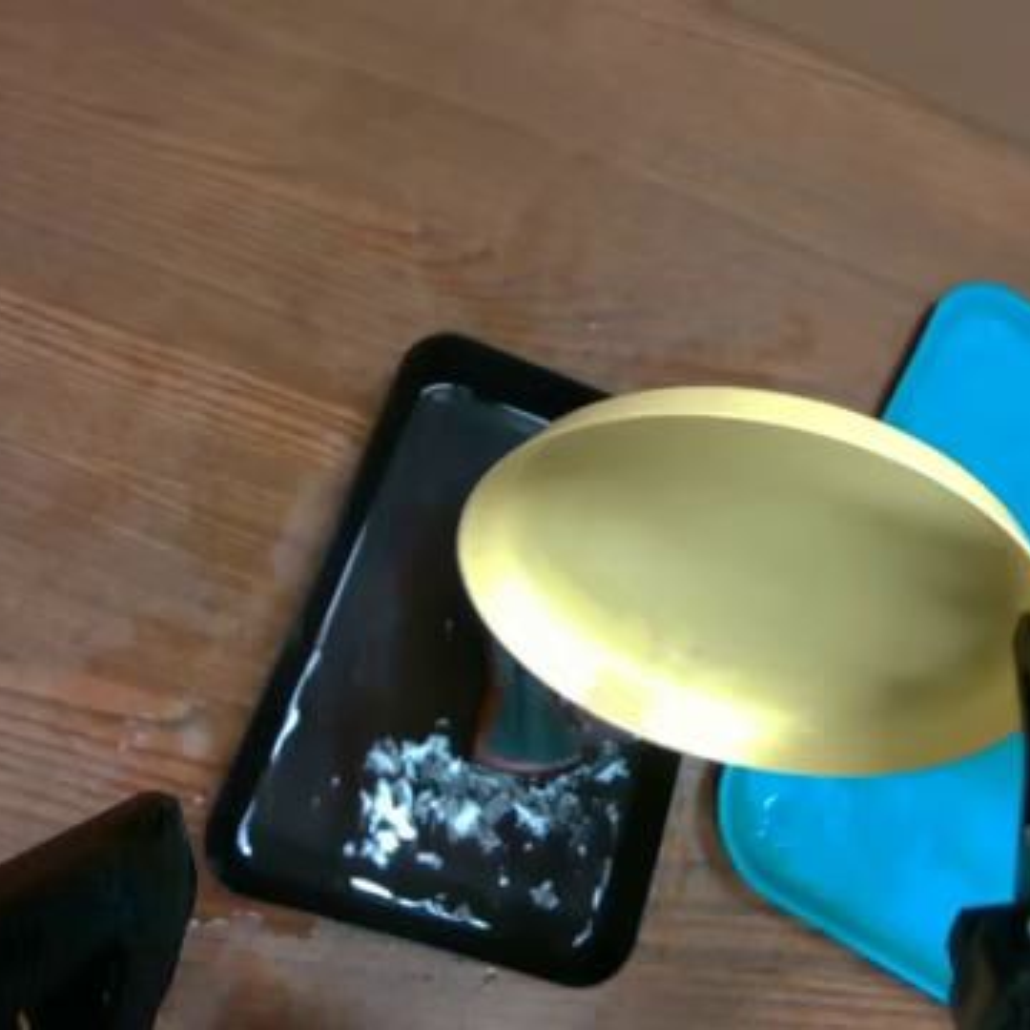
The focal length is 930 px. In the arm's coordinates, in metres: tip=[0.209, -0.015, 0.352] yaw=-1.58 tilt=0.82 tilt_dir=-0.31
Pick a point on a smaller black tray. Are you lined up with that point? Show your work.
Smaller black tray: pixel (344, 619)
Spot straight below the gripper: (399, 828)
Gap right in the picture ≈ -0.034 m
Gap up in the picture ≈ 0.095 m
Picture right, in the arm's axes = (cos(yaw), sin(yaw)) = (cos(-1.58), sin(-1.58)) = (-0.009, -1.000)
Picture up, in the arm's axes = (-sin(yaw), cos(yaw)) = (1.000, -0.009)
Move = gap right × picture right + gap up × picture up = -0.034 × (-0.009, -1.000) + 0.095 × (1.000, -0.009) = (0.095, 0.033) m
Target = tip + move = (0.209, -0.015) + (0.095, 0.033) = (0.304, 0.018) m
Distance to move = √(0.095² + 0.033²) = 0.101 m
Lined up (within 0.02 m)? 0.101 ≥ 0.02, so no
